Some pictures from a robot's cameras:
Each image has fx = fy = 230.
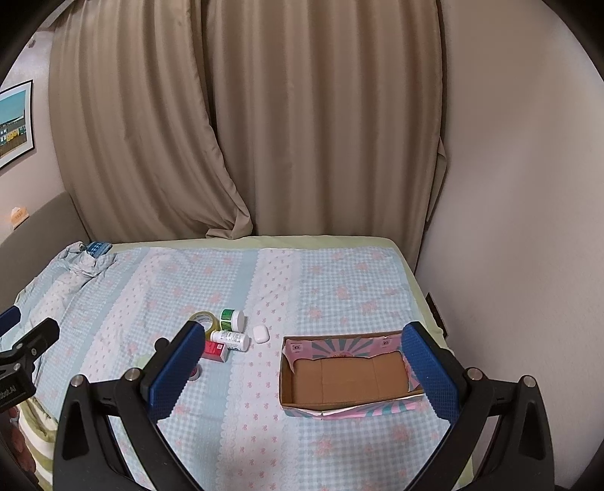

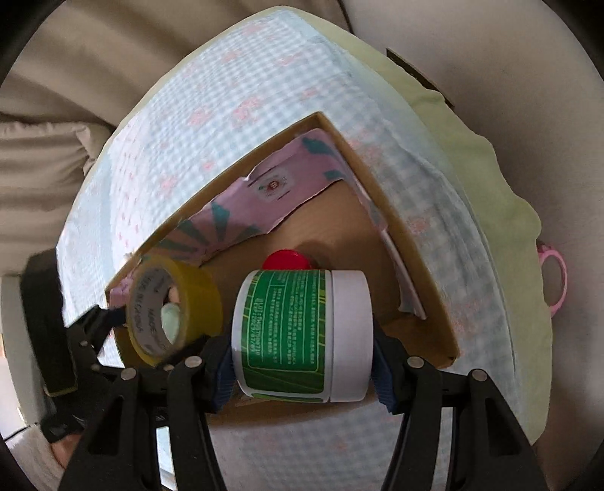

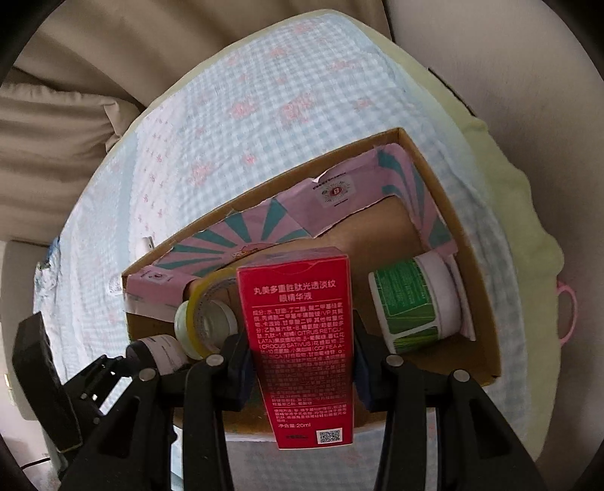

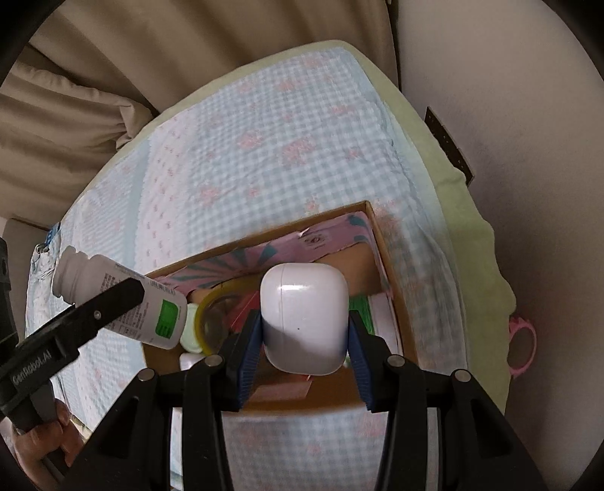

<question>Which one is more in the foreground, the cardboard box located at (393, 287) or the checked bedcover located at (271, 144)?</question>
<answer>the cardboard box</answer>
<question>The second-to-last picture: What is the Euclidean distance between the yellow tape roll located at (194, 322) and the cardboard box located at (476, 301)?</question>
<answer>195 mm</answer>
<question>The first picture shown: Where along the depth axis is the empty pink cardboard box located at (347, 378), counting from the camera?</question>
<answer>487 mm</answer>
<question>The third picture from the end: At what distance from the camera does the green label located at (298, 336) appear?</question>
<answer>77 mm</answer>
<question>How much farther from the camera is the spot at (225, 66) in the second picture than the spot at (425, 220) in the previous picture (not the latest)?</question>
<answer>140 mm</answer>
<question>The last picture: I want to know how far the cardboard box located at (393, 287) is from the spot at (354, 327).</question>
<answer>77 mm</answer>
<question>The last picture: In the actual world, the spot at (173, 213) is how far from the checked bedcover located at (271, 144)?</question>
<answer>217 mm</answer>
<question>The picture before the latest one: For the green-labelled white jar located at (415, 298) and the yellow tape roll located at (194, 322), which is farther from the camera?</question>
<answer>the yellow tape roll</answer>
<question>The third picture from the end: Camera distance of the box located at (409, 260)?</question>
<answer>104 mm</answer>
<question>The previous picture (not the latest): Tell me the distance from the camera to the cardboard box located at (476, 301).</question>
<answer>95 mm</answer>
